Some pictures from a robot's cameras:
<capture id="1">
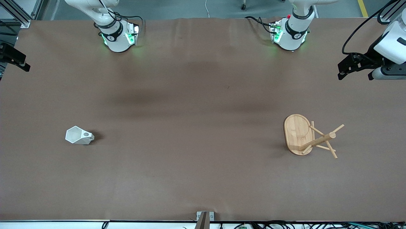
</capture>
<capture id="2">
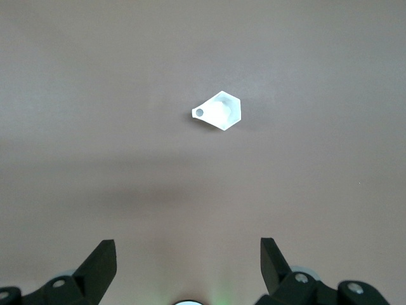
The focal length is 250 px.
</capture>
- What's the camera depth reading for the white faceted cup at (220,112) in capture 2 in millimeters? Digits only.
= 616
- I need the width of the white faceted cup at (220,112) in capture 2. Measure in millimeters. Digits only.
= 100
